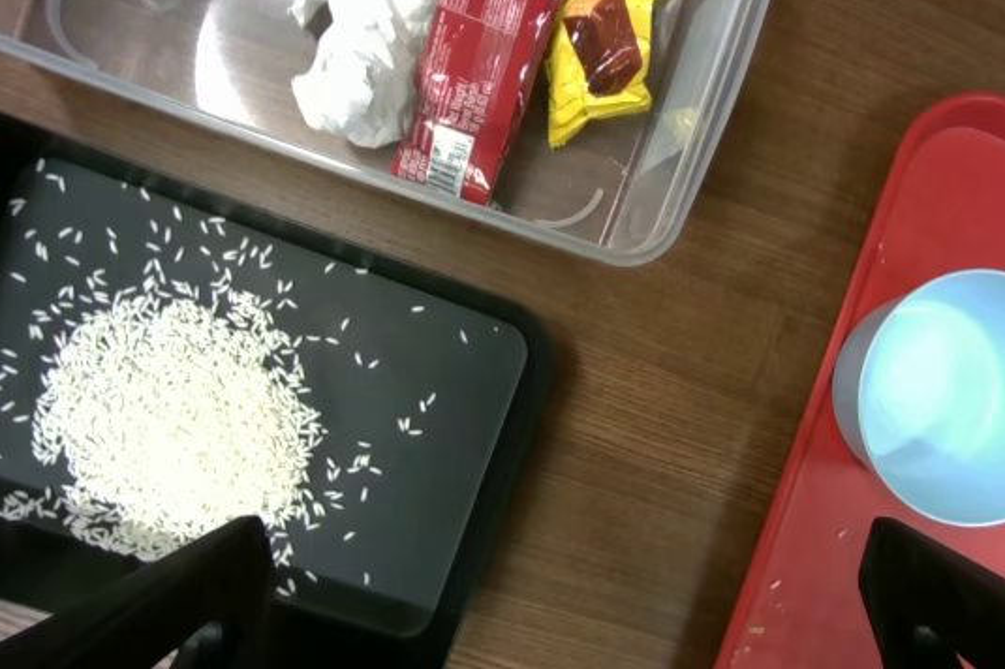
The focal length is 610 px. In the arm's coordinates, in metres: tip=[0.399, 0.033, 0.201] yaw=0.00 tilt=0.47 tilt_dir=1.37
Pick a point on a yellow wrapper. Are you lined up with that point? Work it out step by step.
Yellow wrapper: at (598, 64)
Spot straight below the gripper: (529, 401)
Offset right in the image ≈ 0.029 m
Offset up in the image ≈ 0.151 m
Image right, in the arm's axes = (cos(yaw), sin(yaw)) = (cos(0.00), sin(0.00)) = (1.000, 0.000)
Image up, in the arm's axes = (-sin(yaw), cos(yaw)) = (0.000, 1.000)
Move = offset right × image right + offset up × image up = 0.029 × (1.000, 0.000) + 0.151 × (0.000, 1.000) = (0.029, 0.151) m
New position = tip + move = (0.399, 0.033) + (0.029, 0.151) = (0.428, 0.184) m
Distance to move = √(0.029² + 0.151²) = 0.154 m
Lined up (within 0.02 m)? 0.154 ≥ 0.02, so no
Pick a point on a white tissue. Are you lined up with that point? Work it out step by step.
White tissue: at (355, 89)
Spot straight below the gripper: (529, 401)
Offset right in the image ≈ -0.070 m
Offset up in the image ≈ 0.129 m
Image right, in the arm's axes = (cos(yaw), sin(yaw)) = (cos(0.00), sin(0.00)) = (1.000, 0.000)
Image up, in the arm's axes = (-sin(yaw), cos(yaw)) = (0.000, 1.000)
Move = offset right × image right + offset up × image up = -0.070 × (1.000, 0.000) + 0.129 × (0.000, 1.000) = (-0.070, 0.129) m
New position = tip + move = (0.399, 0.033) + (-0.070, 0.129) = (0.329, 0.162) m
Distance to move = √((-0.070)² + 0.129²) = 0.147 m
Lined up (within 0.02 m)? 0.147 ≥ 0.02, so no
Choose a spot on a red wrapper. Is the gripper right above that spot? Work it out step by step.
Red wrapper: at (489, 38)
Spot straight below the gripper: (529, 401)
Offset right in the image ≈ -0.018 m
Offset up in the image ≈ 0.155 m
Image right, in the arm's axes = (cos(yaw), sin(yaw)) = (cos(0.00), sin(0.00)) = (1.000, 0.000)
Image up, in the arm's axes = (-sin(yaw), cos(yaw)) = (0.000, 1.000)
Move = offset right × image right + offset up × image up = -0.018 × (1.000, 0.000) + 0.155 × (0.000, 1.000) = (-0.018, 0.155) m
New position = tip + move = (0.399, 0.033) + (-0.018, 0.155) = (0.381, 0.188) m
Distance to move = √((-0.018)² + 0.155²) = 0.156 m
Lined up (within 0.02 m)? 0.156 ≥ 0.02, so no
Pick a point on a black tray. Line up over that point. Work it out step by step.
Black tray: at (386, 622)
Spot straight below the gripper: (529, 401)
Offset right in the image ≈ -0.069 m
Offset up in the image ≈ -0.108 m
Image right, in the arm's axes = (cos(yaw), sin(yaw)) = (cos(0.00), sin(0.00)) = (1.000, 0.000)
Image up, in the arm's axes = (-sin(yaw), cos(yaw)) = (0.000, 1.000)
Move = offset right × image right + offset up × image up = -0.069 × (1.000, 0.000) + (-0.108) × (0.000, 1.000) = (-0.069, -0.108) m
New position = tip + move = (0.399, 0.033) + (-0.069, -0.108) = (0.330, -0.075) m
Distance to move = √((-0.069)² + (-0.108)²) = 0.128 m
Lined up already (within 0.02 m)? 0.128 ≥ 0.02, so no
